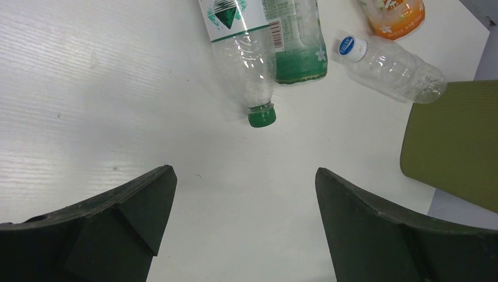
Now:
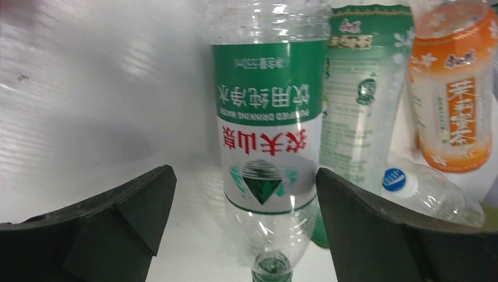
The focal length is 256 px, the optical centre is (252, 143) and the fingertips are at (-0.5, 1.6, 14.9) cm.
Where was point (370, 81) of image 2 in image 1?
out of view
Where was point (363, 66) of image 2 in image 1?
out of view
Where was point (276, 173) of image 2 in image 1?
[232, 2]
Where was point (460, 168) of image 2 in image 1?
[402, 30]
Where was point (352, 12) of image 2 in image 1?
out of view
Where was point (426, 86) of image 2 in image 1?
out of view
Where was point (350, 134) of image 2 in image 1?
out of view
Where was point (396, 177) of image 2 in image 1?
[348, 42]
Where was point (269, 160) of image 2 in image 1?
out of view
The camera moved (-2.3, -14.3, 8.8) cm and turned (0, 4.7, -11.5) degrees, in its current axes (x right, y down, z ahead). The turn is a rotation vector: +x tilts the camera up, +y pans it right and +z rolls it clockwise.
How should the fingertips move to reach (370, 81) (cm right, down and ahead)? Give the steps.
Same point in image 1: out of view, so can't triangulate
Depth by eye ≈ 15.0 cm
Right of the camera = (x - centre x) * depth / focal length = (370 - 252) * 15.0 / 256 = 6.9 cm
Down from the camera = (y - centre y) * depth / focal length = (81 - 143) * 15.0 / 256 = -3.6 cm
Offset = (right, down, depth) - fingertips = (6.9, -3.6, 15.0) - (-0.5, 1.6, 14.9) = (7.4, -5.2, 0.1) cm
Between the fingers? no
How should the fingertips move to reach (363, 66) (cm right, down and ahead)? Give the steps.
Same point in image 1: out of view, so can't triangulate
Depth by eye ≈ 14.7 cm
Right of the camera = (x - centre x) * depth / focal length = (363 - 252) * 14.7 / 256 = 6.4 cm
Down from the camera = (y - centre y) * depth / focal length = (66 - 143) * 14.7 / 256 = -4.4 cm
Offset = (right, down, depth) - fingertips = (6.4, -4.4, 14.7) - (-0.5, 1.6, 14.9) = (6.9, -6.0, -0.2) cm
Between the fingers? no
